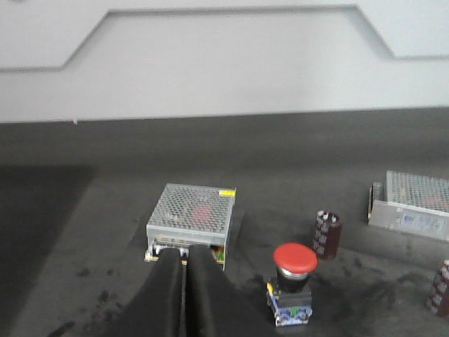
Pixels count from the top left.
Q: Quick one: is the red cap at pixel x=297, y=259 under 2 cm wide?
A: no
Q: Find the depth of the red cap at pixel x=297, y=259.
A: about 36.4 cm
